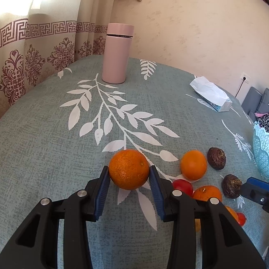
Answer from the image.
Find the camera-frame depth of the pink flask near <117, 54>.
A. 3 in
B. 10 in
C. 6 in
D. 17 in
B
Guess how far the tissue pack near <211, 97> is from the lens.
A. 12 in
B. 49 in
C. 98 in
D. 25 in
A
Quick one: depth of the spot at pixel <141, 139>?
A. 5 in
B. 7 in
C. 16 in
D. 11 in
B
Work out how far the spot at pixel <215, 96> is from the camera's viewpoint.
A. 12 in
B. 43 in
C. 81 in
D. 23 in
A
